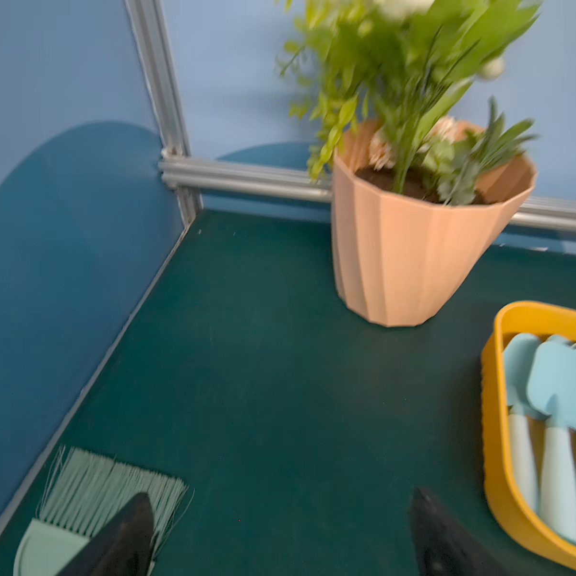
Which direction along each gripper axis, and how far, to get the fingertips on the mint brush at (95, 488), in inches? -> 6.7 in left, then 7.3 in down, then 5.1 in forward
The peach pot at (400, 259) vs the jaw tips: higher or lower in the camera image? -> higher
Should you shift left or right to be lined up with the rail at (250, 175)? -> left
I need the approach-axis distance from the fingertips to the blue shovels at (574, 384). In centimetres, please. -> roughly 18.8 cm
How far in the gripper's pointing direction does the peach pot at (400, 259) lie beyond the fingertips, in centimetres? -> roughly 24.2 cm
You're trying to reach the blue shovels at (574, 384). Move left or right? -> right
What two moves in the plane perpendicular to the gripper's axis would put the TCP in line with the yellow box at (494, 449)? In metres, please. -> 0.184 m right, then 0.145 m down
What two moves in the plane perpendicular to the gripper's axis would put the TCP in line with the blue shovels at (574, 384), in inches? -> 11.4 in right, then 4.9 in down
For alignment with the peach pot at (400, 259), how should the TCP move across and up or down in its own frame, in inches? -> 4.6 in right, then 0.8 in down
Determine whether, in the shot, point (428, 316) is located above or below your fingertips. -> above
